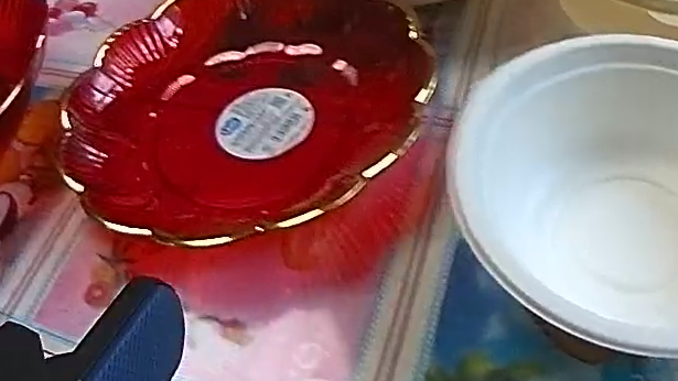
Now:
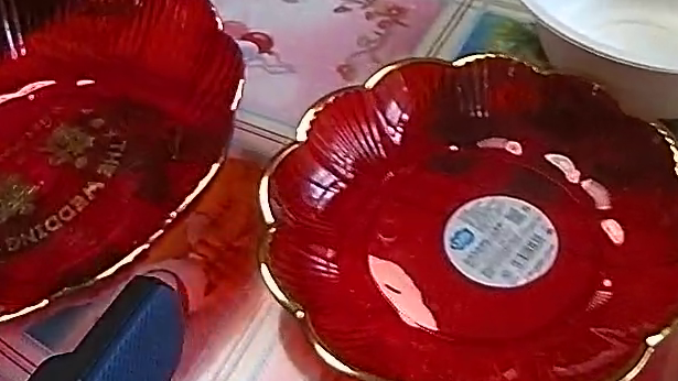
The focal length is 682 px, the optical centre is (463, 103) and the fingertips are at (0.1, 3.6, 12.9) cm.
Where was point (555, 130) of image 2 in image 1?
[312, 27]
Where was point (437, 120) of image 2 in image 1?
[210, 36]
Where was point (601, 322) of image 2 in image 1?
[340, 169]
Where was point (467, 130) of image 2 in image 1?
[237, 39]
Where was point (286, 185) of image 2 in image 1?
[78, 103]
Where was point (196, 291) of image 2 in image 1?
[23, 202]
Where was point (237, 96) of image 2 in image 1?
[49, 45]
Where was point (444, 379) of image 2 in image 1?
[207, 234]
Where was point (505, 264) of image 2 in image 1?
[266, 140]
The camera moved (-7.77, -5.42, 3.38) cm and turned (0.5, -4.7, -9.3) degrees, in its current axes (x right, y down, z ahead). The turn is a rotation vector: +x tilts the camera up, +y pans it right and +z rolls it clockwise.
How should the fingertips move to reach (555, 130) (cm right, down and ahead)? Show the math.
Match in image 1: (312, 27)
Lens distortion: small
Corrected for the turn = (312, 27) rotated by (-0.5, 4.7, 9.3) degrees = (383, 15)
Shift in x = 383 - 555 = -172 px
Pixels from centre = 383 - 463 = -80 px
Depth = (focal length * move right - pixels from centre * move ahead) / shift = (682 * (-7.77) - (-80) * 3.38) / (-172) = (-5299.14 - (-270.4)) / (-172) = -5028.74 / (-172) = 29.2 cm
Right of the camera = (x - centre x) * depth / focal length = (555 - 463) * 29.2 / 682 = 3.9 cm
Down from the camera = (y - centre y) * depth / focal length = (130 - 103) * 29.2 / 682 = 1.2 cm
Offset = (right, down, depth) - fingertips = (3.9, 1.2, 29.2) - (0.1, 3.6, 12.9) = (3.8, -2.4, 16.3) cm
Would the fingertips close on that exact spot? no
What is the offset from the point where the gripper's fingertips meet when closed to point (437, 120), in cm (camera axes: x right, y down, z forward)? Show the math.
Match in image 1: (210, 36)
Lens distortion: too large to triangulate
Estimated depth ~ 29.1 cm
Right of the camera = (x - centre x) * depth / focal length = (437 - 463) * 29.1 / 682 = -1.1 cm
Down from the camera = (y - centre y) * depth / focal length = (120 - 103) * 29.1 / 682 = 0.7 cm
Offset = (right, down, depth) - fingertips = (-1.1, 0.7, 29.1) - (0.1, 3.6, 12.9) = (-1.2, -2.9, 16.2) cm
Would the fingertips close on that exact spot? no
